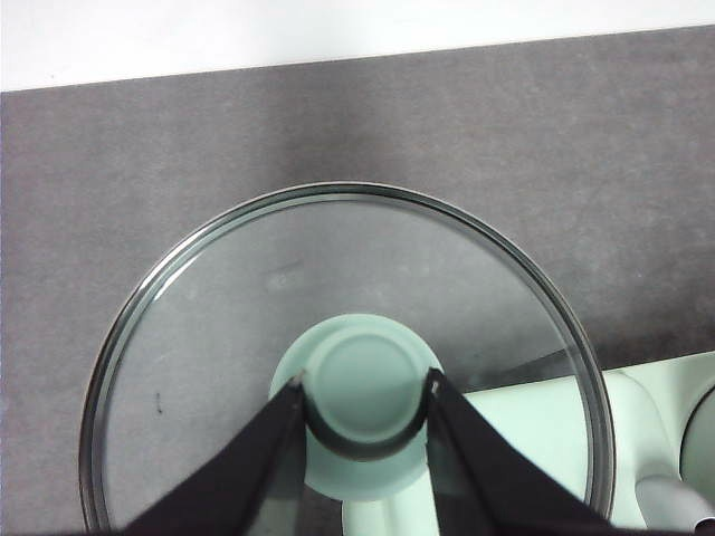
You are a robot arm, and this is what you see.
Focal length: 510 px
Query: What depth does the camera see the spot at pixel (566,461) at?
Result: ~10.3 inches
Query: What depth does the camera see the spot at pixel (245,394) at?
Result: ~14.6 inches
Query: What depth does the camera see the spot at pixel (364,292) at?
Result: ~14.9 inches
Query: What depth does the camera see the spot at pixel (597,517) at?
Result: ~2.7 inches
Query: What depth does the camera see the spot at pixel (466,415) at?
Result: ~3.8 inches
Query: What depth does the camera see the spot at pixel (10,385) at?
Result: ~13.9 inches
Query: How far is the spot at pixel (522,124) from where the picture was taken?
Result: ~18.0 inches
